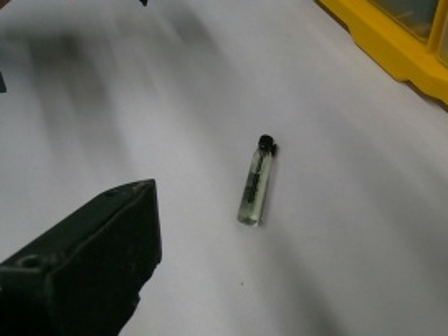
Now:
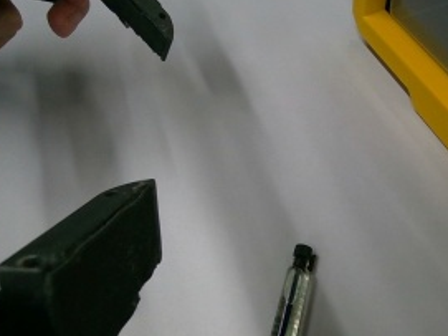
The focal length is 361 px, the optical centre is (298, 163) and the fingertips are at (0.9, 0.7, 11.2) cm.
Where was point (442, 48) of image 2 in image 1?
out of view
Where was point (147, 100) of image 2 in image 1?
[132, 52]
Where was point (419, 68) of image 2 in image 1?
[353, 5]
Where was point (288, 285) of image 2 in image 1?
[254, 163]
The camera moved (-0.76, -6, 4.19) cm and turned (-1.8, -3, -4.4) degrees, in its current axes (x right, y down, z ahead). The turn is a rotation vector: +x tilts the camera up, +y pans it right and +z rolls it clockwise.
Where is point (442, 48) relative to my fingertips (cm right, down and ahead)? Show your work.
Match in image 1: out of view, so can't triangulate
Estimated depth: about 19.0 cm
Right of the camera = (x - centre x) * depth / focal length = (442 - 298) * 19.0 / 361 = 7.6 cm
Down from the camera = (y - centre y) * depth / focal length = (48 - 163) * 19.0 / 361 = -6.1 cm
Offset = (right, down, depth) - fingertips = (7.6, -6.1, 19.0) - (0.9, 0.7, 11.2) = (6.7, -6.8, 7.8) cm
Between the fingers? no
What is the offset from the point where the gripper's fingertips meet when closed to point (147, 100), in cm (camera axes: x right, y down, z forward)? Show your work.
Match in image 1: (132, 52)
Lens distortion: small
Corrected for the turn = (132, 52) rotated by (1.8, 3, 4.4) degrees = (162, 30)
Shift in y = 30 - 100 = -70 px
Pixels from centre = 30 - 163 = -133 px
Depth = (focal length * move down - pixels from centre * move ahead) / shift = (361 * (-6) - (-133) * 4.19) / (-70) = (-2166 - (-557.27)) / (-70) = -1608.73 / (-70) = 23.0 cm
Right of the camera = (x - centre x) * depth / focal length = (147 - 298) * 23.0 / 361 = -9.6 cm
Down from the camera = (y - centre y) * depth / focal length = (100 - 163) * 23.0 / 361 = -4.0 cm
Offset = (right, down, depth) - fingertips = (-9.6, -4.0, 23.0) - (0.9, 0.7, 11.2) = (-10.5, -4.7, 11.8) cm
Between the fingers? no
